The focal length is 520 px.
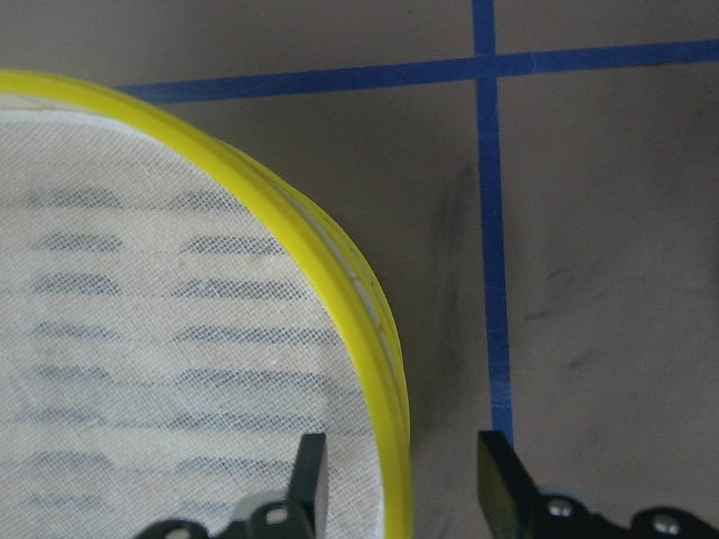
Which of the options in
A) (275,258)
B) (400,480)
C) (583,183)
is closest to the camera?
(400,480)

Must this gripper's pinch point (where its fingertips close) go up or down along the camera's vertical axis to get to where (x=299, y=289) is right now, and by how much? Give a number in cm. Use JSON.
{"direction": "up", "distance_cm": 5.1}

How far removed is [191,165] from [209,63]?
0.299 feet

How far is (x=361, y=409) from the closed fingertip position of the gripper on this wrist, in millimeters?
30

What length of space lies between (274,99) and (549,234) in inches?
5.68

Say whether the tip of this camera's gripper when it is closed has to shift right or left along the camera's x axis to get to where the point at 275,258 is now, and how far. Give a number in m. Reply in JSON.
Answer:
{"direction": "left", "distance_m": 0.045}

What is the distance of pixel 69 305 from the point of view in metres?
0.21

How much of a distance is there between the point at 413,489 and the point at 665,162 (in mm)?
196

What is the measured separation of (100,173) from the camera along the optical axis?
0.18 metres

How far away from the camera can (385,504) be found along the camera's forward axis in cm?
14.7

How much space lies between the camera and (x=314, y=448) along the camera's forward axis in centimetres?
14.4

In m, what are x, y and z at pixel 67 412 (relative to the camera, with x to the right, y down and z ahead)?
(-0.126, 0.062, 0.219)

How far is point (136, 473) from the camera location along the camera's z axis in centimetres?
21.3

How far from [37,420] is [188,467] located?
0.234ft

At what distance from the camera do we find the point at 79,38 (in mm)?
245

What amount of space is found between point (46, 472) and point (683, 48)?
33.7 centimetres

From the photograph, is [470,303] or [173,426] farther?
[470,303]

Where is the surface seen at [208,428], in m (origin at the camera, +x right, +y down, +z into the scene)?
(-0.063, 0.065, 0.207)

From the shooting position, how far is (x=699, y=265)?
0.24m

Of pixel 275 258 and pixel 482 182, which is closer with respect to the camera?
pixel 275 258

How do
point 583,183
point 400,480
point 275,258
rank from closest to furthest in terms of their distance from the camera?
point 400,480 → point 275,258 → point 583,183

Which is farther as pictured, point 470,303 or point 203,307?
point 470,303

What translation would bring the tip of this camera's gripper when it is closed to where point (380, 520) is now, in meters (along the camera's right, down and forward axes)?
(-0.006, 0.023, 0.010)

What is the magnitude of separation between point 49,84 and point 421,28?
0.16 metres

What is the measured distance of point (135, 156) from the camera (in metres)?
0.18

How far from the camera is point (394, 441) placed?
0.14 m

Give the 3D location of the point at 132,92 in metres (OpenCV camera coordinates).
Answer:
(-0.111, -0.083, 0.246)
